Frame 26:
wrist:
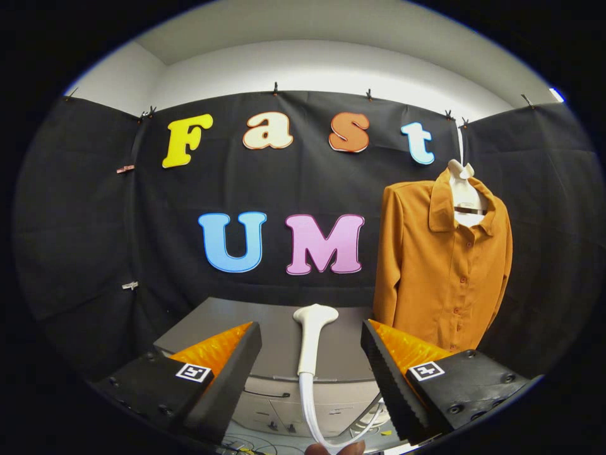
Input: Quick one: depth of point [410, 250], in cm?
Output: 36.7cm.
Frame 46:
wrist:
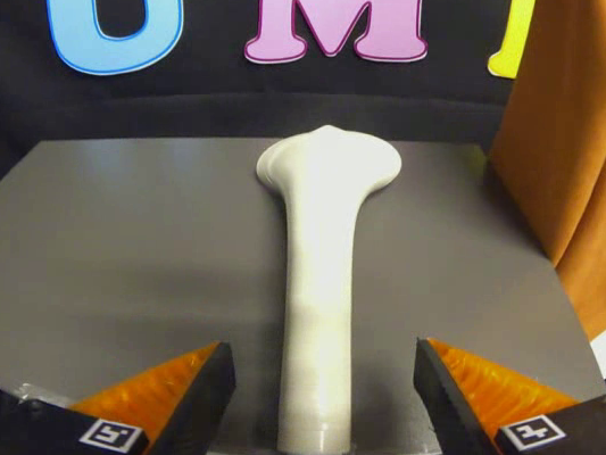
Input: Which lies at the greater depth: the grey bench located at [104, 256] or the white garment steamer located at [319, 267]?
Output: The grey bench.
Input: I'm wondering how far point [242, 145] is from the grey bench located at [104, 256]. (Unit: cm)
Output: 19.1cm.
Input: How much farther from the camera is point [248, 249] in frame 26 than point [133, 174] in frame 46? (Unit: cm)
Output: 55.8cm.
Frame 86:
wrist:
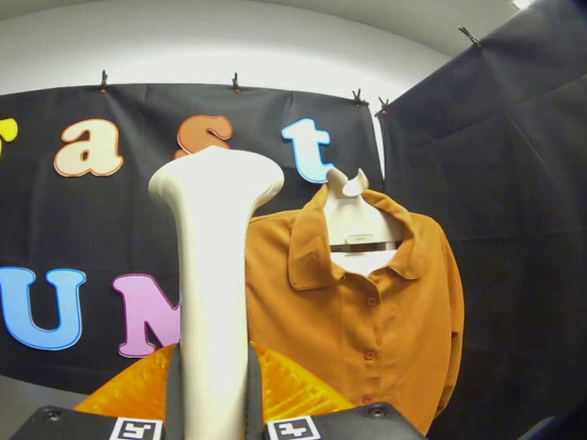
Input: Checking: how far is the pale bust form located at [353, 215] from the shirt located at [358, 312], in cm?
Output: 15.8cm.
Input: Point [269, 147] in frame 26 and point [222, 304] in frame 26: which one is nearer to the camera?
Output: Point [222, 304] in frame 26.
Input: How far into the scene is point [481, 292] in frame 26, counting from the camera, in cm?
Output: 34.5cm.
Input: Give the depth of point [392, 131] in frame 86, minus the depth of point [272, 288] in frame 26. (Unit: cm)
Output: 33.5cm.
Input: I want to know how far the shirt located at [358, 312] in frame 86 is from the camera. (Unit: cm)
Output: 38.2cm.
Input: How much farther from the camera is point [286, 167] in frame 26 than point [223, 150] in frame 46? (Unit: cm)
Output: 50.7cm.
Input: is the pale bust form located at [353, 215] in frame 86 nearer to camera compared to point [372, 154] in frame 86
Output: Yes.
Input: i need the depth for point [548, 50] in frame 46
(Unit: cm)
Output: 17.8cm.
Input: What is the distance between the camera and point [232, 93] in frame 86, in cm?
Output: 103.1cm.
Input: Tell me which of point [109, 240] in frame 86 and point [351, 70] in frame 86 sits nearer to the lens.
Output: Point [109, 240] in frame 86.
